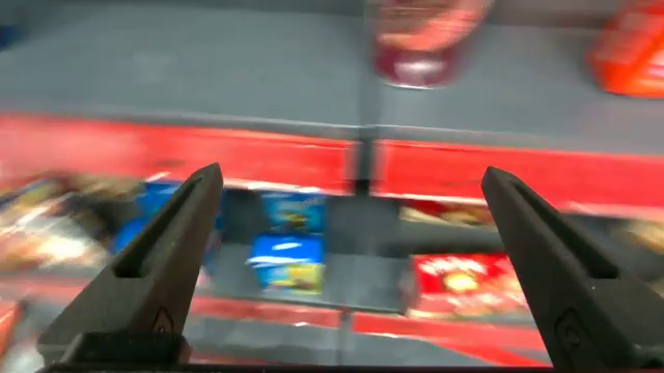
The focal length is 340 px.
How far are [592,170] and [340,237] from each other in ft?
1.365

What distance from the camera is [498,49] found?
26.2cm

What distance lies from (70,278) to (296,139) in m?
0.570

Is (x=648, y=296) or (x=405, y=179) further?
(x=405, y=179)

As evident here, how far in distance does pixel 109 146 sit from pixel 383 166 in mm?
193

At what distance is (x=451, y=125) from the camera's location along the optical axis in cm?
21.9

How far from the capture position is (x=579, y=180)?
218 mm

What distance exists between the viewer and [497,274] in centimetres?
43.8

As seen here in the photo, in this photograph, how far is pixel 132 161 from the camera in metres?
0.245

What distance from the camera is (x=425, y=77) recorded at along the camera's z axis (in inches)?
8.99

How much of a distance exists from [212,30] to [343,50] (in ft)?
0.376

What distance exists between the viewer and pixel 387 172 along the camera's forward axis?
0.229 meters

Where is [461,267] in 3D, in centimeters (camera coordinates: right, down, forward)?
(17.3, 10.8, 44.4)

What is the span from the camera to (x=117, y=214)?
58.4 cm

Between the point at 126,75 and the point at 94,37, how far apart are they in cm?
6.5

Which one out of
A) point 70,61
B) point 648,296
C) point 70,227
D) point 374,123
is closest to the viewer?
point 648,296

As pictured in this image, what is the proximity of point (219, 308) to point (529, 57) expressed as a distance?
0.528 meters

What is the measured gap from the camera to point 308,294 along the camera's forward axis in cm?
53.5

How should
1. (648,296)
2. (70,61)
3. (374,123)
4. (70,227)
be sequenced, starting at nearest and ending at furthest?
(648,296) → (374,123) → (70,61) → (70,227)

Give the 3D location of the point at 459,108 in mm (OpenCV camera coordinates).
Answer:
(87, -52, 228)

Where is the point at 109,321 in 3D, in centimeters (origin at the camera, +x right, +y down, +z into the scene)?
(-4.1, 2.5, 6.3)

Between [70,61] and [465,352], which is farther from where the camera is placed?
[465,352]
